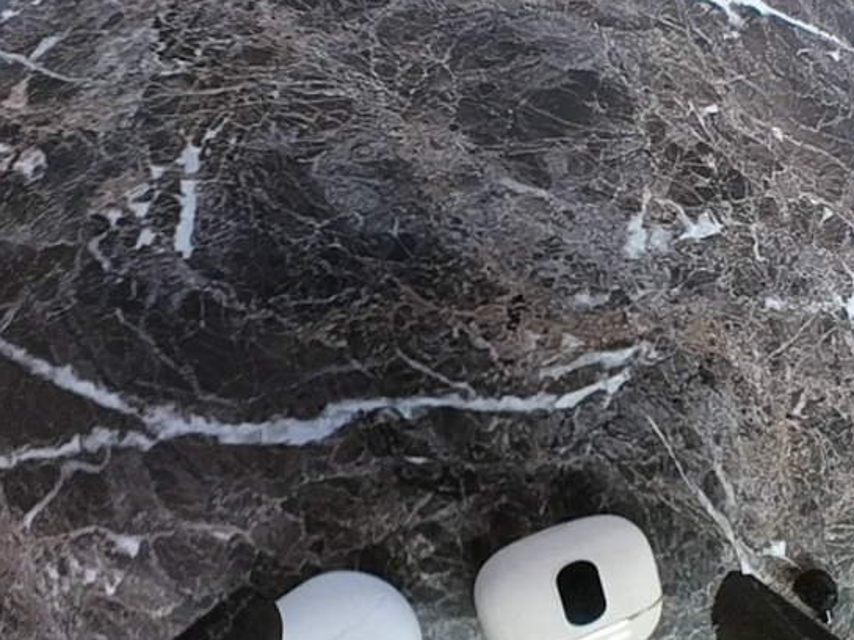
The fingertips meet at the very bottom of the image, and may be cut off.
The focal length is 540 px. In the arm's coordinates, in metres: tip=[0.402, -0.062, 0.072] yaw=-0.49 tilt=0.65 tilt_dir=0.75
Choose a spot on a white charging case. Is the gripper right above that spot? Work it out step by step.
White charging case: pixel (568, 598)
Going straight down, the gripper lands at: (450, 558)
Offset right in the picture ≈ 0.027 m
Offset up in the picture ≈ -0.008 m
Picture right, in the arm's axes = (cos(yaw), sin(yaw)) = (cos(-0.49), sin(-0.49)) = (0.882, -0.471)
Picture up, in the arm's axes = (-sin(yaw), cos(yaw)) = (0.471, 0.882)
Move = offset right × picture right + offset up × picture up = 0.027 × (0.882, -0.471) + (-0.008) × (0.471, 0.882) = (0.020, -0.020) m
Goal = tip + move = (0.402, -0.062) + (0.020, -0.020) = (0.422, -0.082) m
Length of the move = √(0.020² + (-0.020)²) = 0.028 m
Lined up (within 0.02 m)? 0.028 ≥ 0.02, so no
